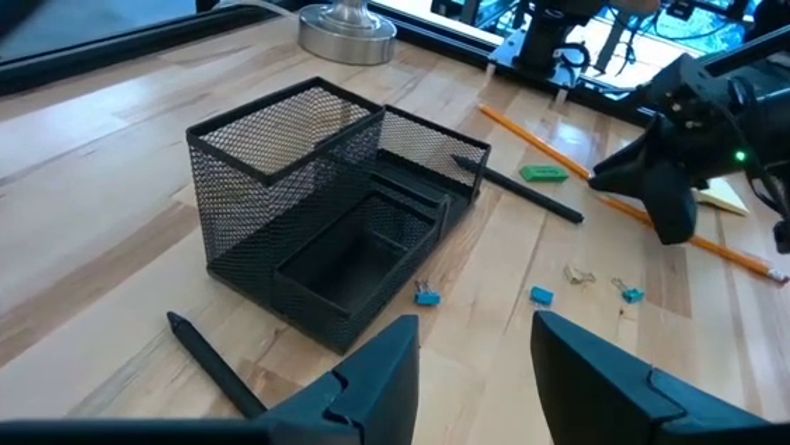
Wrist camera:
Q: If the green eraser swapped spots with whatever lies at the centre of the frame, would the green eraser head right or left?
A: left
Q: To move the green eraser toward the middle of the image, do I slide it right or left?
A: left
